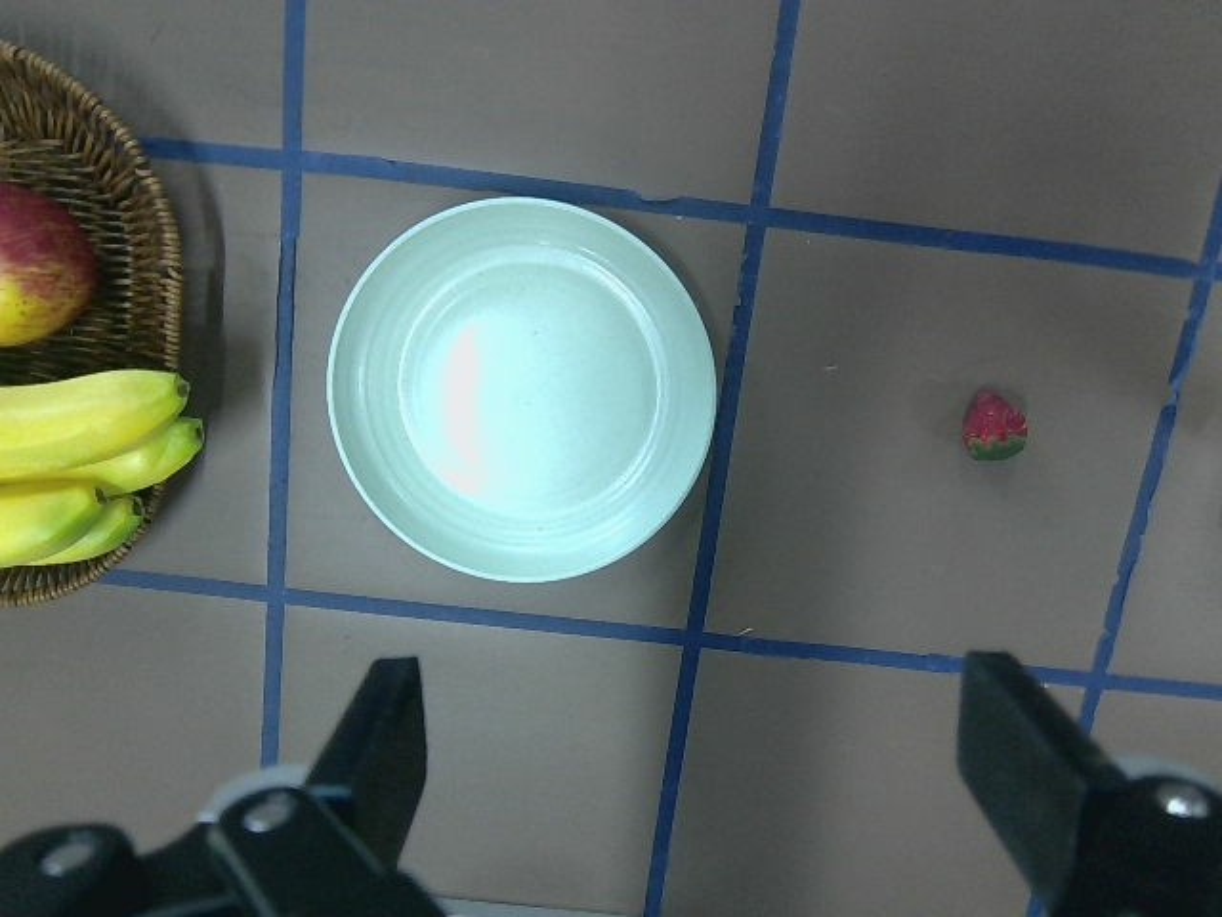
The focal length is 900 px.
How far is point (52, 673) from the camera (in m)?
0.512
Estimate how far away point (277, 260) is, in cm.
45.7
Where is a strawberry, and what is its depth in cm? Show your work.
Pixel: (995, 425)
Edges: (994, 392), (994, 459)
Span in pixels = 459 - 392 = 67 px
Physical span ≈ 3.5 cm
Distance from the camera = focal length * physical span / span in pixels = 900 * 3.5 / 67 = 47.0 cm
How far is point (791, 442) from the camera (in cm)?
48.4
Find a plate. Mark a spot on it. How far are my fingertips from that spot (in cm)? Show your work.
Where the fingertips would meet: pixel (690, 673), depth ≈ 15.9 cm
Plate: pixel (524, 381), depth ≈ 46.7 cm
Forward = object depth - fingertip depth = 46.7 - 15.9 = 30.8 cm
Right of the fingertips ≈ -6.5 cm
Down from the fingertips ≈ -7.8 cm
Total distance = sqrt(forward^2 + right^2 + down^2) = sqrt(30.8^2 + (-6.5)^2 + (-7.8)^2) = 32.4 cm
